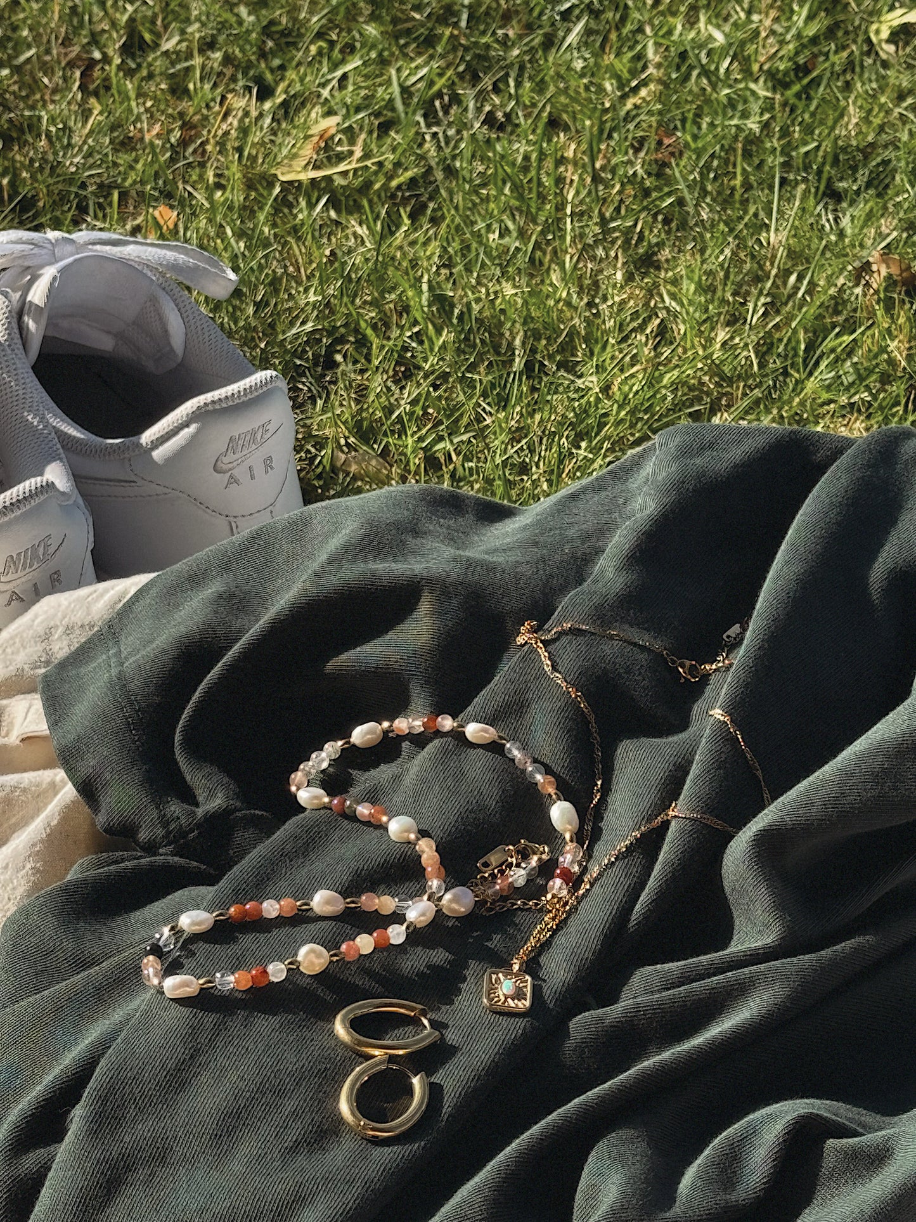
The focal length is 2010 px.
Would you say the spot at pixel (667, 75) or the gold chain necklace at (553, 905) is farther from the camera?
The spot at pixel (667, 75), by depth.
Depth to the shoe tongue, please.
Maybe 89.9 cm.
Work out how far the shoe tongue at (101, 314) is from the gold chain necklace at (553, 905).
I get 40.0 cm.
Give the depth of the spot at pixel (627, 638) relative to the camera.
Looks like 65.5 cm.
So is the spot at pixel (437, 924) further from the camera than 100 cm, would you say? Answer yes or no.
No.
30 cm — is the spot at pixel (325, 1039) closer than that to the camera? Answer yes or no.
No.
